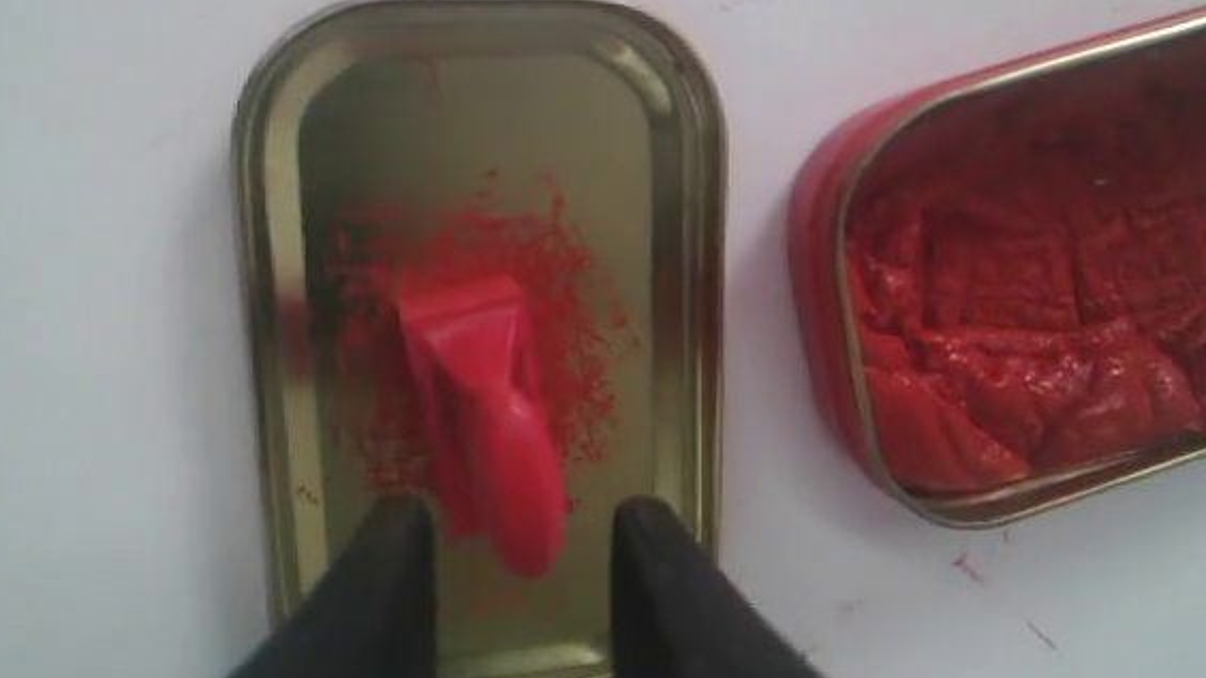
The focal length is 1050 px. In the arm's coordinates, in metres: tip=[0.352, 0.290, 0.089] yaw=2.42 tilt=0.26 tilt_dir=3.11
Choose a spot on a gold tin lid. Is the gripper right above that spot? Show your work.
Gold tin lid: pixel (685, 199)
Where the gripper would land: (427, 431)
Error right in the image: about 0.050 m
Error up in the image: about 0.043 m
Image right, in the arm's axes = (cos(yaw), sin(yaw)) = (cos(2.42), sin(2.42)) = (-0.751, 0.661)
Image up, in the arm's axes = (-sin(yaw), cos(yaw)) = (-0.661, -0.751)
Move = error right * image right + error up * image up = 0.050 * (-0.751, 0.661) + 0.043 * (-0.661, -0.751) = (-0.066, 0.001) m
New position = tip + move = (0.352, 0.290) + (-0.066, 0.001) = (0.286, 0.291) m
Distance to move = sqrt((-0.066)^2 + 0.001^2) = 0.066 m
Lined up (within 0.02 m)? 0.066 >= 0.02, so no
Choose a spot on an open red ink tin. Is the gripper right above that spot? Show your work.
Open red ink tin: pixel (1036, 287)
Where the gripper would land: (427, 431)
Error right in the image: about 0.124 m
Error up in the image: about 0.025 m
Image right, in the arm's axes = (cos(yaw), sin(yaw)) = (cos(2.42), sin(2.42)) = (-0.751, 0.661)
Image up, in the arm's axes = (-sin(yaw), cos(yaw)) = (-0.661, -0.751)
Move = error right * image right + error up * image up = 0.124 * (-0.751, 0.661) + 0.025 * (-0.661, -0.751) = (-0.110, 0.063) m
New position = tip + move = (0.352, 0.290) + (-0.110, 0.063) = (0.242, 0.353) m
Distance to move = sqrt((-0.110)^2 + 0.063^2) = 0.127 m
Lined up (within 0.02 m)? 0.127 >= 0.02, so no
